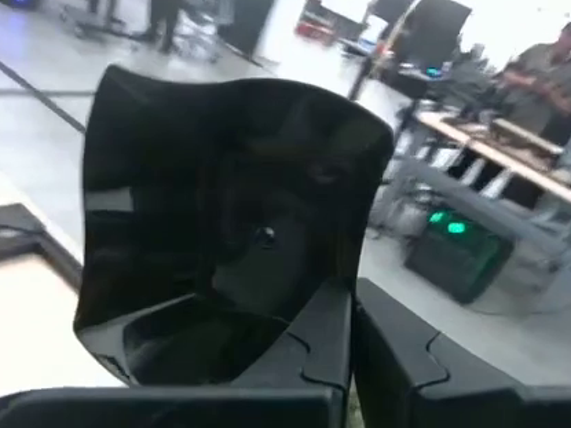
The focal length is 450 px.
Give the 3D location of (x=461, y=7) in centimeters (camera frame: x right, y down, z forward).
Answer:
(112.6, -131.7, 280.9)

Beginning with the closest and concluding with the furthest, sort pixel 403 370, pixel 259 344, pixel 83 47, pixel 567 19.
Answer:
pixel 403 370, pixel 259 344, pixel 567 19, pixel 83 47

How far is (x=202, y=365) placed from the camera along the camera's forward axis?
12.7cm

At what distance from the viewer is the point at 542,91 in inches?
122.69

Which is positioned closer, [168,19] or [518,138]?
[518,138]

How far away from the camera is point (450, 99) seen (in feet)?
10.024

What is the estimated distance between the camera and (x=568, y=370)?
2308 millimetres

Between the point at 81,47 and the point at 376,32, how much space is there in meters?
2.520

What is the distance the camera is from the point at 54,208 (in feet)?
6.598

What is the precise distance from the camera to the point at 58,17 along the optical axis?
14.207ft

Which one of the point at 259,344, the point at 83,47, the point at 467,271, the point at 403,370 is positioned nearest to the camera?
the point at 403,370

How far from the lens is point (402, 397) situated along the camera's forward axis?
6.3 centimetres

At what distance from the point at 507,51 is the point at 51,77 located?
321.9 centimetres

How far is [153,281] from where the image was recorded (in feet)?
0.458

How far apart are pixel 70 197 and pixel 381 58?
6.960 feet

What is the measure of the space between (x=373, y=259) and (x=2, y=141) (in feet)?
6.808

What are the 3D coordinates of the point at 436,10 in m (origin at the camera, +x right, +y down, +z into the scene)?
(0.977, -1.310, 2.842)

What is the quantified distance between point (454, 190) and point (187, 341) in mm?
2799

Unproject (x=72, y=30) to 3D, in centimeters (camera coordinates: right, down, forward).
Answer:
(-193.6, -166.5, 415.8)

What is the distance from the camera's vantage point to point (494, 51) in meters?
3.204

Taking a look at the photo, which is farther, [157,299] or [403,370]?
[157,299]

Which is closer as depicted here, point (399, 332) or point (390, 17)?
point (399, 332)

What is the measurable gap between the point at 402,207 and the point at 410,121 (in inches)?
24.01
